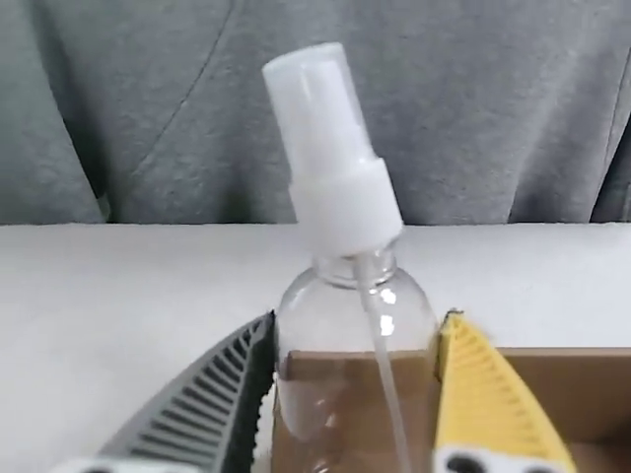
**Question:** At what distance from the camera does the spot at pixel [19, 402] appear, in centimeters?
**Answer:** The spot at pixel [19, 402] sits about 24.0 centimeters away.

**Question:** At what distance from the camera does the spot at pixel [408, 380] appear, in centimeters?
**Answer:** The spot at pixel [408, 380] sits about 10.6 centimeters away.

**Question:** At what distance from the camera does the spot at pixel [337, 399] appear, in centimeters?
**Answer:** The spot at pixel [337, 399] sits about 11.0 centimeters away.

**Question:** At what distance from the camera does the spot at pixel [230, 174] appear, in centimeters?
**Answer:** The spot at pixel [230, 174] sits about 34.9 centimeters away.

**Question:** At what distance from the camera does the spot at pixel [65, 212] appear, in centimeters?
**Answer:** The spot at pixel [65, 212] sits about 37.0 centimeters away.

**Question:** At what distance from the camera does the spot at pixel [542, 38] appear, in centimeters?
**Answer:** The spot at pixel [542, 38] sits about 29.2 centimeters away.

